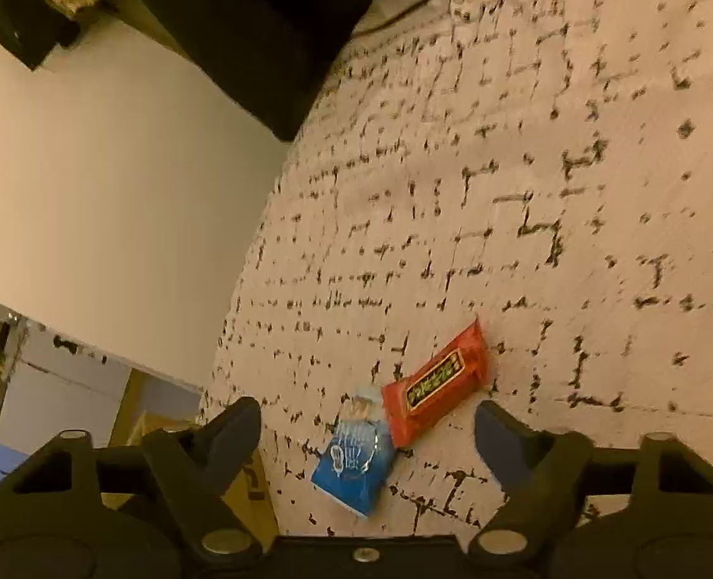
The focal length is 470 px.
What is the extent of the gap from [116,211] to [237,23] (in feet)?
3.203

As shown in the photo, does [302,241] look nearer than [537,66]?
No

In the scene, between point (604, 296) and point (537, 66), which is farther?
point (537, 66)

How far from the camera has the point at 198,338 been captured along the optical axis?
134.8 cm

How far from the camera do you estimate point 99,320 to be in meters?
1.173

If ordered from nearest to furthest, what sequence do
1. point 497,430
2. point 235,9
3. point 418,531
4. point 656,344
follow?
point 497,430, point 656,344, point 418,531, point 235,9

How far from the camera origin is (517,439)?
0.097m

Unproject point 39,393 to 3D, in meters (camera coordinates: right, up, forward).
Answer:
(-1.645, -0.532, 1.988)

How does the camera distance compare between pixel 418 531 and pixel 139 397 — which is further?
pixel 139 397

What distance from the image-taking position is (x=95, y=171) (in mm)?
1158

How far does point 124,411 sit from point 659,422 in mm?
2590

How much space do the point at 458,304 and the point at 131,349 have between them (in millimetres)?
1225

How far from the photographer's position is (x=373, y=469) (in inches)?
8.71

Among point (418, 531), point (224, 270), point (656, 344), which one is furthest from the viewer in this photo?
point (224, 270)

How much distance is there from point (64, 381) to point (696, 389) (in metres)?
2.583

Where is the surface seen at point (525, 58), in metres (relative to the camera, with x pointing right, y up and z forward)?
(0.103, 0.142, 0.249)

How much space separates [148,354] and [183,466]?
132.3 centimetres

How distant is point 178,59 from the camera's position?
1.285m

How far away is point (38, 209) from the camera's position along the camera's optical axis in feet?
3.480

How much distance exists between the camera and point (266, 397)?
360 millimetres

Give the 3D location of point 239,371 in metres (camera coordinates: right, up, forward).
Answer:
(-0.104, -0.072, 0.402)

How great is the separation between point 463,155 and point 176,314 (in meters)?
1.210

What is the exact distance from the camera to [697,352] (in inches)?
5.01
